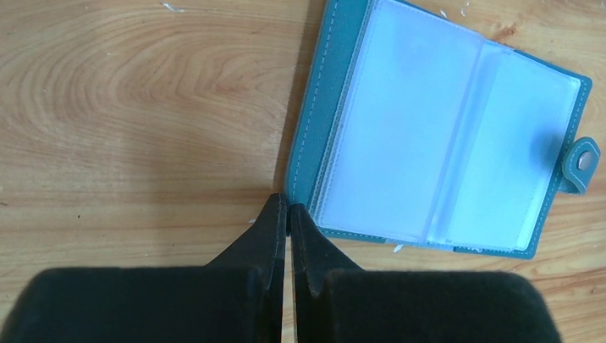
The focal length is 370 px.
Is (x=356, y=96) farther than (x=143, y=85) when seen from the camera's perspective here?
Yes

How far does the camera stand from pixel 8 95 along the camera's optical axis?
11.4cm

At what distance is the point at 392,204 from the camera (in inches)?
6.47

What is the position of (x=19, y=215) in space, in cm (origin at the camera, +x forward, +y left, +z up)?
(12.2, 9.8, -1.5)

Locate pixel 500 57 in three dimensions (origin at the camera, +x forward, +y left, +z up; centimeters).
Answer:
(16.7, -9.0, 5.2)

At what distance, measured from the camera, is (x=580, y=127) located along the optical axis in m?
0.21

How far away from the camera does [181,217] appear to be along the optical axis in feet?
0.47

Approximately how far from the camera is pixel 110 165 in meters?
0.13

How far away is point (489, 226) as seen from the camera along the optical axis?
18.9cm

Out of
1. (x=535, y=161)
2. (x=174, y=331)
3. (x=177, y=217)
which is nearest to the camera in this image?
(x=174, y=331)

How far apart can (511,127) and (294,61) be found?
113 millimetres

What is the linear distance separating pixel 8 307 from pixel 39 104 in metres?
0.07

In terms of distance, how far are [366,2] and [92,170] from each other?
120 millimetres

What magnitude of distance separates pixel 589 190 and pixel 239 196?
0.21m

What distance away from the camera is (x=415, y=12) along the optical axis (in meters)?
0.15

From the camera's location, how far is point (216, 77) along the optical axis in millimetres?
136

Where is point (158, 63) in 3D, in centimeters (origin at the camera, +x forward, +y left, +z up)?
(12.8, 5.2, 3.8)

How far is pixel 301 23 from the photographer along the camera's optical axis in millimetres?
143

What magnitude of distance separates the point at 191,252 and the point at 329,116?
7.8 centimetres

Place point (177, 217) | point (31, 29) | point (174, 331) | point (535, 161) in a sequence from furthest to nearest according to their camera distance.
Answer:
point (535, 161), point (177, 217), point (31, 29), point (174, 331)

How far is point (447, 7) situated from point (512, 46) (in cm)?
4.5

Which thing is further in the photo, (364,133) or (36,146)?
(364,133)
